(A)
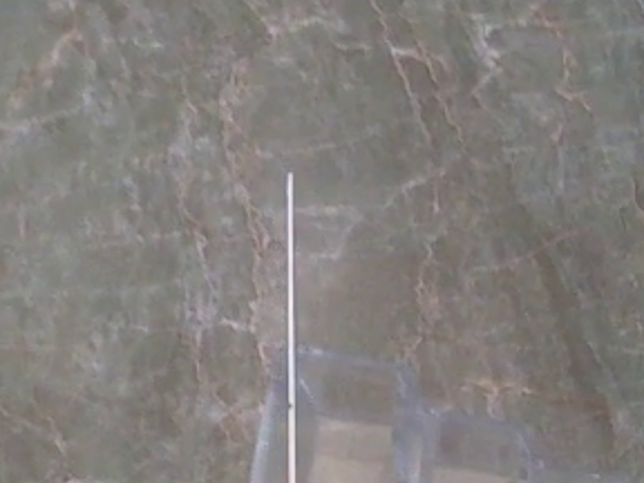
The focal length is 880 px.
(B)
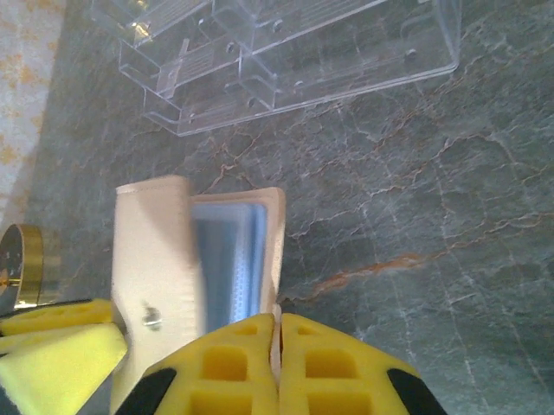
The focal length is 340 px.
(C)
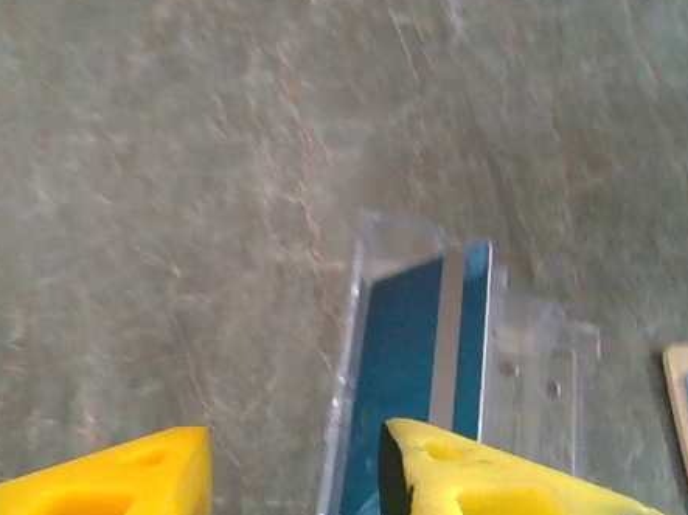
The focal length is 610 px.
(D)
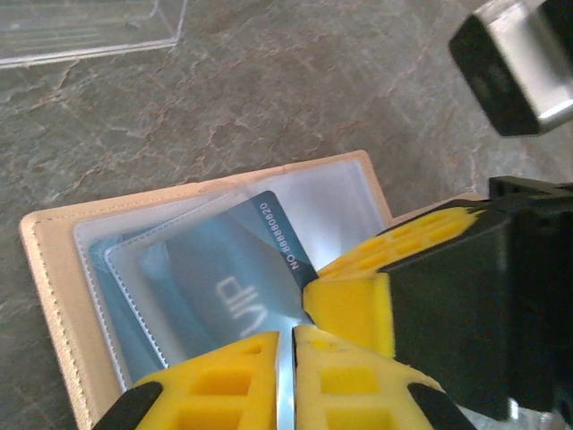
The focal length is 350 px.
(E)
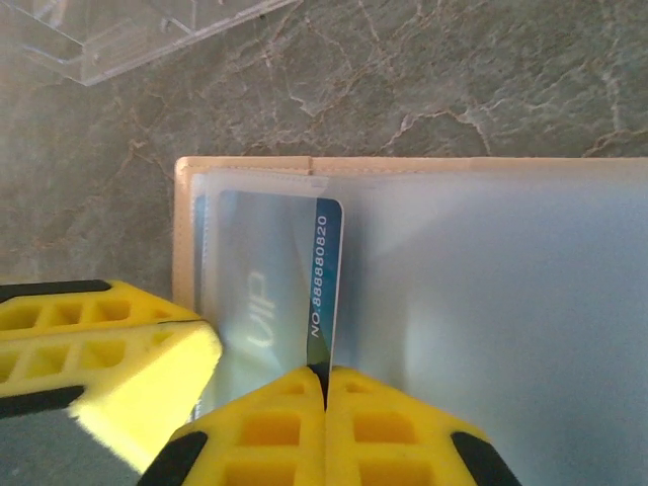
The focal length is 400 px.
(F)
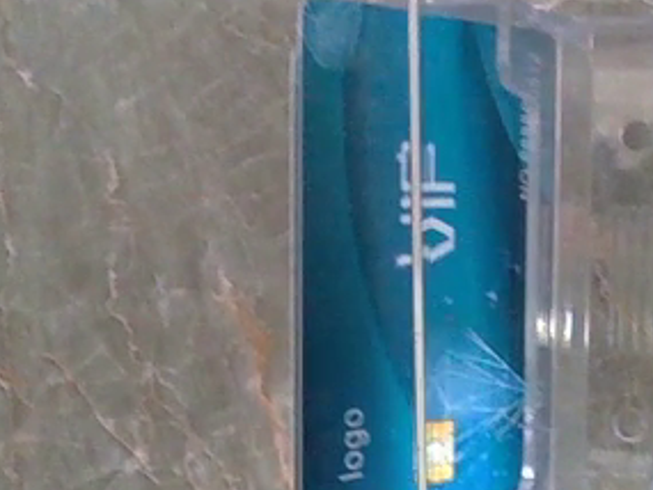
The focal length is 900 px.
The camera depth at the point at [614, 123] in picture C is thirty centimetres.
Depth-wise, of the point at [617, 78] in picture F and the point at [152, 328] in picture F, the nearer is the point at [617, 78] in picture F.
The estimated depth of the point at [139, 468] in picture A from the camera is twenty-four centimetres.
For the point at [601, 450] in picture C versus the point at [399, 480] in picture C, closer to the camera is the point at [399, 480] in picture C.
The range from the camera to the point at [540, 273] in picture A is twenty-seven centimetres.
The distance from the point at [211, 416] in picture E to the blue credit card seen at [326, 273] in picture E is four centimetres.
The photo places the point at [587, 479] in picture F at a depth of twenty-three centimetres.
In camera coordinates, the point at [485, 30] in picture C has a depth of thirty-one centimetres.
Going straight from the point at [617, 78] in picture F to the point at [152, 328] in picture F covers fifteen centimetres.
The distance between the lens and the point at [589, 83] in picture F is twenty-three centimetres.
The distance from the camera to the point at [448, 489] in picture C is seven centimetres.
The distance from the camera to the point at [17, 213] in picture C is twenty-six centimetres.
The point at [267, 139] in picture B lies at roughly twenty centimetres from the camera.
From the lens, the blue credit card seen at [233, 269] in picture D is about thirteen centimetres away.
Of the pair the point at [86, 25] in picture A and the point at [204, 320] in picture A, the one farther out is the point at [86, 25] in picture A.
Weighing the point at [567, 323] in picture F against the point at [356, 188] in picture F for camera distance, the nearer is the point at [356, 188] in picture F.
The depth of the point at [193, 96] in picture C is twenty-nine centimetres.
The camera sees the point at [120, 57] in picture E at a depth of eighteen centimetres.
